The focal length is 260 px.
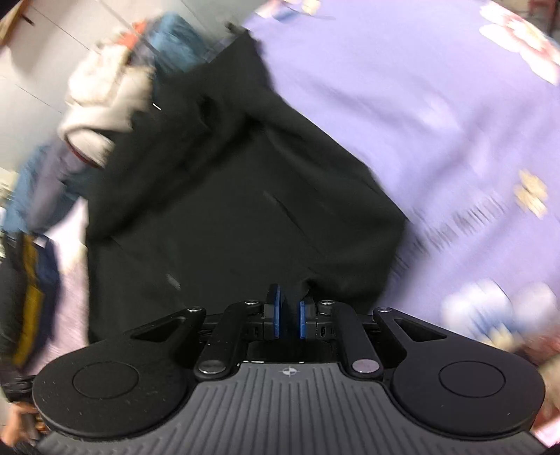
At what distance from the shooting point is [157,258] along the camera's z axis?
36.4cm

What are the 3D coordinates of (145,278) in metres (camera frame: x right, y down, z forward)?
(-0.226, 0.077, 0.368)

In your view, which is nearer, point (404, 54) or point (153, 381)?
point (153, 381)

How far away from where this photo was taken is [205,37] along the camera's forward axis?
1090 millimetres

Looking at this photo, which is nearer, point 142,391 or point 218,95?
point 142,391

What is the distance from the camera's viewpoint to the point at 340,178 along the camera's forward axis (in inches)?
9.43

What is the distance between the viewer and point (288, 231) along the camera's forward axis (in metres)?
0.265

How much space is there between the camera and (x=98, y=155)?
2.369ft

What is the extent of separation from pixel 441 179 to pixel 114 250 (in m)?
0.531

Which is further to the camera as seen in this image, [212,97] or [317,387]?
[212,97]

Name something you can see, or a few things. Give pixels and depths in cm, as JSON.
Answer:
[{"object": "garment", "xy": [227, 196], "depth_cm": 32.7}, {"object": "bedspread", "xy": [419, 105], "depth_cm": 21.8}]

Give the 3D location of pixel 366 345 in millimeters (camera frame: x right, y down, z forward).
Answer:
(22, 32, 65)

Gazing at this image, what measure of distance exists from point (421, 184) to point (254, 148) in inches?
8.19

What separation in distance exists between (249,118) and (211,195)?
0.115m

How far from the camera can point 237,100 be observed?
32.0cm

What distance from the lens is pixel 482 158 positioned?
7.03 inches

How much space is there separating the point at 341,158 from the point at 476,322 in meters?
0.196

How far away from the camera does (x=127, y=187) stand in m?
0.377
